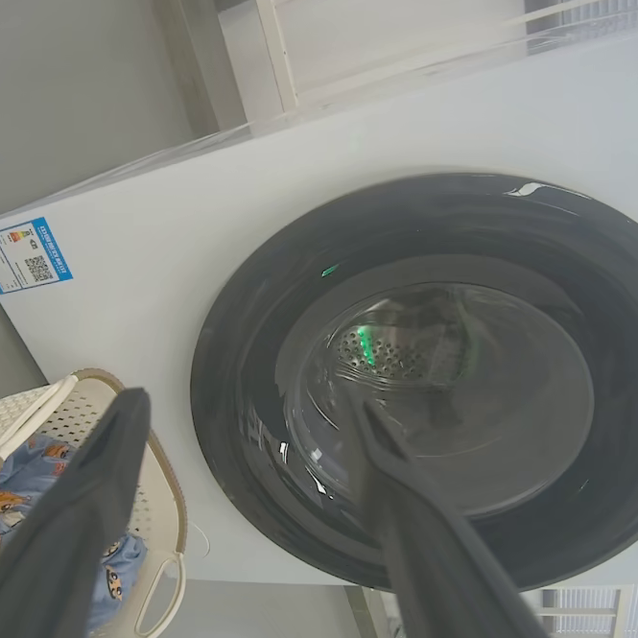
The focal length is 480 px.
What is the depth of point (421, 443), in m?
0.530
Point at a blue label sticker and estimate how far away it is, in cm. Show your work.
Pixel: (19, 254)
Opposite edges: (11, 226), (29, 287)
Size in pixels = sqrt((29 - 11)**2 + (287 - 226)**2) = 64 px
Physical size ~ 6.2 cm
Depth = focal length * physical size / size in pixels = 480 * 6.2 / 64 = 46.5 cm
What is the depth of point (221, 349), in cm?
43.7
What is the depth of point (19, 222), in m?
0.447
